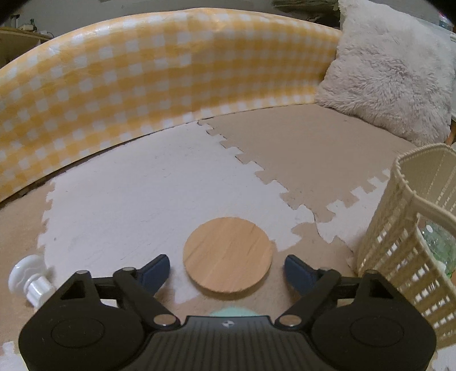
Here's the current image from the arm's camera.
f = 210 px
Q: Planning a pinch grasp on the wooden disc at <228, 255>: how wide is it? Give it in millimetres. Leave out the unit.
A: 67
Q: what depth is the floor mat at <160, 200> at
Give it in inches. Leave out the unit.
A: 9.0
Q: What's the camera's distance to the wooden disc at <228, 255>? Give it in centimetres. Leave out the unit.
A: 15.5
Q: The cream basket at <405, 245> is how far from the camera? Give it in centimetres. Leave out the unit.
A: 8.7
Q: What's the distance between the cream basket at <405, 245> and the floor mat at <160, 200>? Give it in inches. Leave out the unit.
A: 8.9
